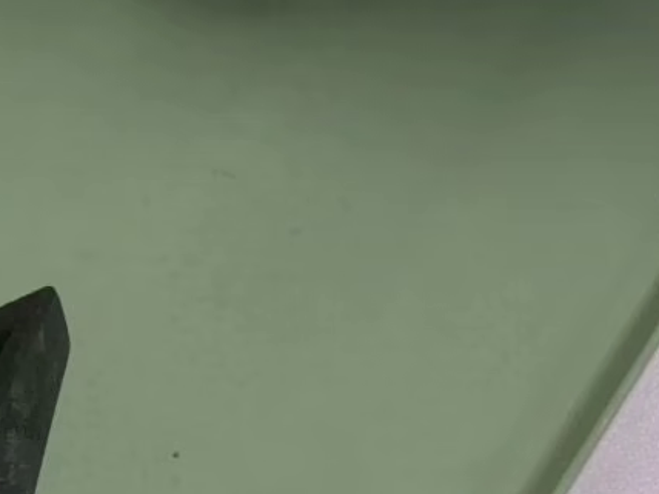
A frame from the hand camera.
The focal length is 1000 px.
Work out how far the surface at (267, 79) is from the camera's viewpoint. Roughly is fine.
29 cm
What's the straight distance from the surface at (550, 317) over to the surface at (127, 50)? Roughly is fine.
14 cm
Camera distance of the surface at (127, 50)? Roughly is fine.
29 cm
Tell me how far into the scene the surface at (148, 176) sits, measured from the camera. Roughly is fine.
28 cm
Find out if the surface at (545, 267) is farther than 50 cm from the camera
Return a boolean.
false
depth from camera for the surface at (565, 208)
Roughly is fine.
28 cm
what is distance of the surface at (502, 430) to the camera
Roughly is fine.
25 cm
Is the surface at (550, 317) less than 12 cm out from the lens? Return a boolean.
false
